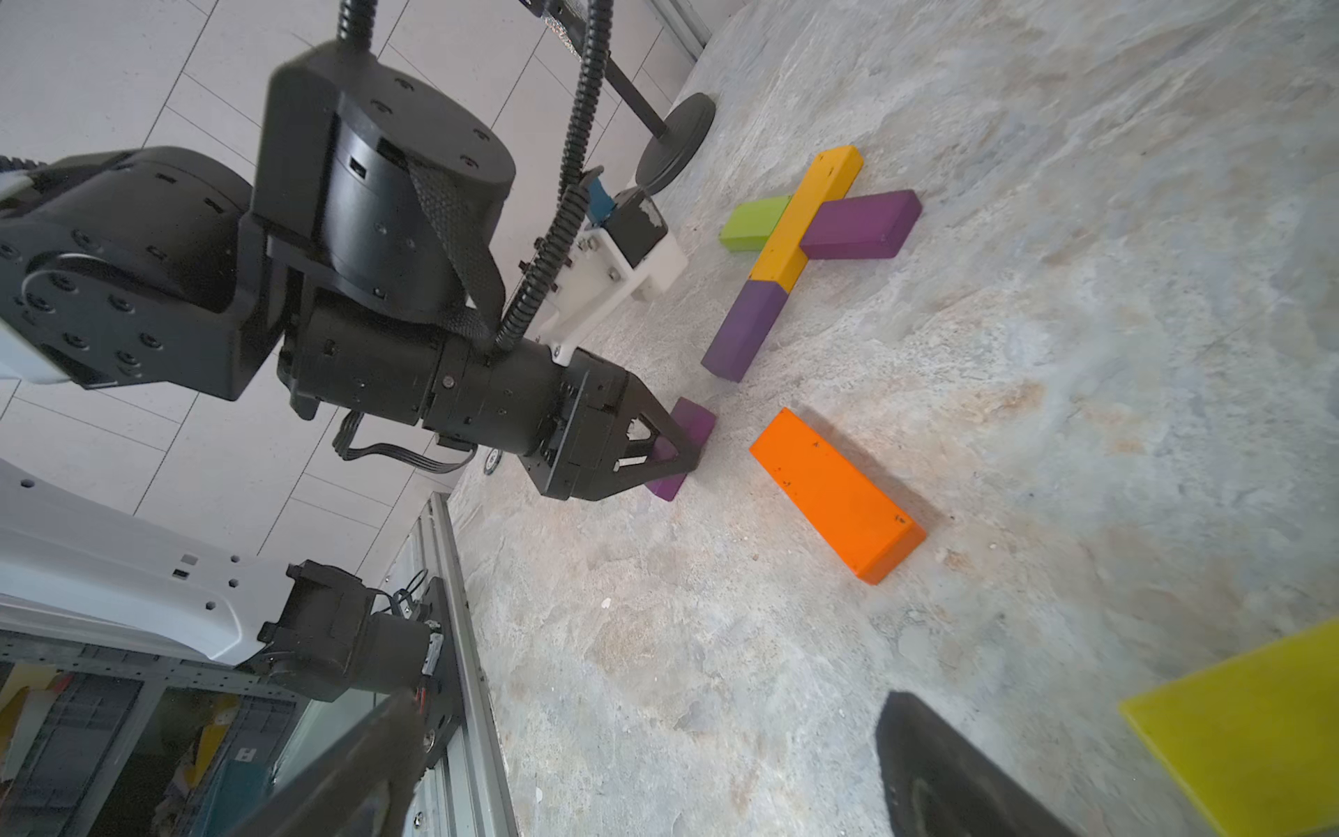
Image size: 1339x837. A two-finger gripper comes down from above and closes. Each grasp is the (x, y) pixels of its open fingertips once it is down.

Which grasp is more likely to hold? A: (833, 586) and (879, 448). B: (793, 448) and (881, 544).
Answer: A

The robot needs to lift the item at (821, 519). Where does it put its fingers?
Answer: [[791, 529], [870, 444]]

